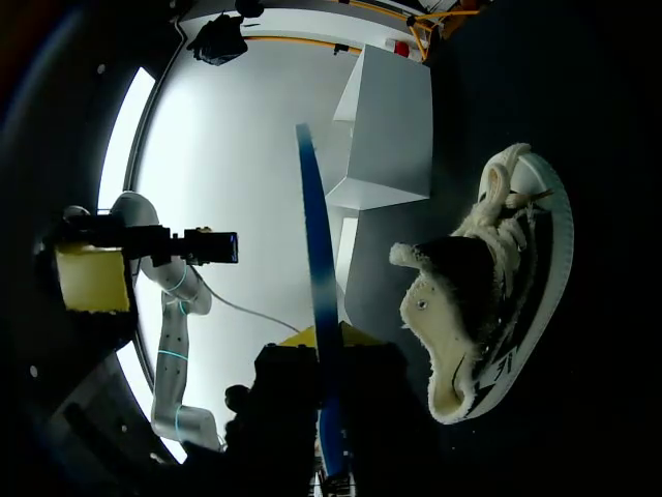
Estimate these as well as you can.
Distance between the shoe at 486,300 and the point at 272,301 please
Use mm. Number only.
1651
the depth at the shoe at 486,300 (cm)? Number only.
9.4
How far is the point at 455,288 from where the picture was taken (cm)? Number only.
9.2
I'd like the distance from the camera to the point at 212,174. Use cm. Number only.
134.7
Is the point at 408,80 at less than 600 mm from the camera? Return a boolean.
true
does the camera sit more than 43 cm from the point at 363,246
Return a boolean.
true
